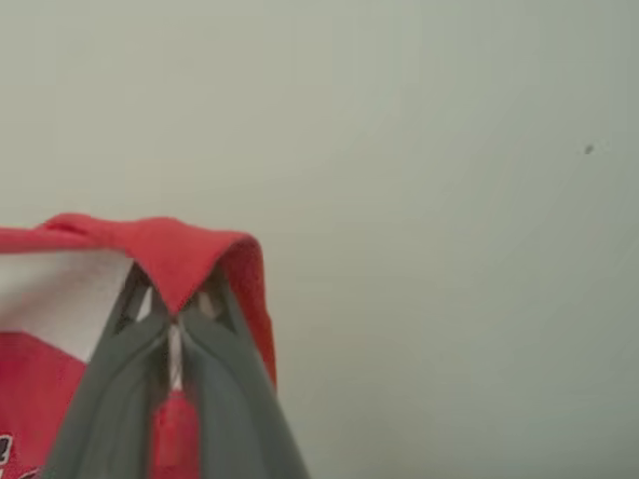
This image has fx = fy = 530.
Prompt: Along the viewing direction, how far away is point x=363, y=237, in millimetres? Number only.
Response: 448

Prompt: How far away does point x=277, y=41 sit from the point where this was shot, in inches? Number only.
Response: 15.4

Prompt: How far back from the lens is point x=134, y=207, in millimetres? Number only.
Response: 424

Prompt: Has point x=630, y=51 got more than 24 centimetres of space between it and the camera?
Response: yes

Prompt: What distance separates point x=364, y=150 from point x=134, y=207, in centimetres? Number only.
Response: 19.1

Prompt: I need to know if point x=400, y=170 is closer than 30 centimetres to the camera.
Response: no

